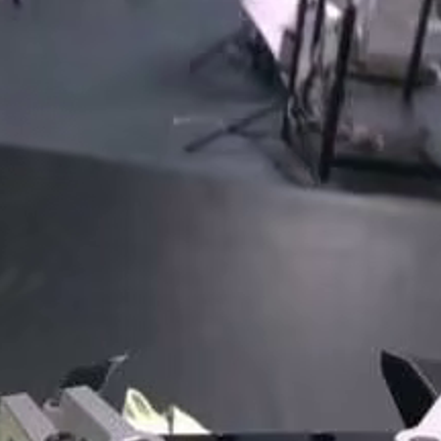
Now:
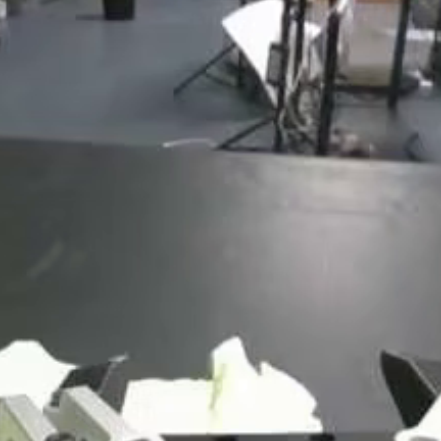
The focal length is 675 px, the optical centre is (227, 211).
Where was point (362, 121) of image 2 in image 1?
[374, 112]
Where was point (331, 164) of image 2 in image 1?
[297, 197]
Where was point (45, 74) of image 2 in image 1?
[62, 38]
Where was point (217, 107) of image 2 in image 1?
[231, 86]
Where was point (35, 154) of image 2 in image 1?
[9, 164]
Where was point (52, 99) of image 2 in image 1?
[66, 65]
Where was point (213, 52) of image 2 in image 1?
[231, 29]
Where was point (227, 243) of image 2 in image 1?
[175, 281]
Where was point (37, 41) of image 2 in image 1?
[58, 4]
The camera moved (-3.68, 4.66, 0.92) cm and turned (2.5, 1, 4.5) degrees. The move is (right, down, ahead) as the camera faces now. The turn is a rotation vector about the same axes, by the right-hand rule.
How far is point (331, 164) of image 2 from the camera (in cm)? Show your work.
In image 1: (297, 197)
Lens distortion: small
Without the rotation = (297, 197) rotated by (-2.5, -1, -4.5) degrees = (285, 221)
Parallax in y = 221 - 164 = 57 px
Pixels from centre = 221 - 211 = 10 px
Depth = (focal length * move down - pixels from centre * move ahead) / parallax = (675 * 4.66 - 10 * 0.92) / 57 = (3145.5 - 9.2) / 57 = 3136.3 / 57 = 55.0 cm
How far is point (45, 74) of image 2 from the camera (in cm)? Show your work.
In image 1: (62, 38)
Lens distortion: small
Without the rotation = (62, 38) rotated by (-2.5, -1, -4.5) degrees = (39, 82)
Parallax in y = 82 - 74 = 8 px, too small to triangulate
Estimated depth ~ 364.4 cm
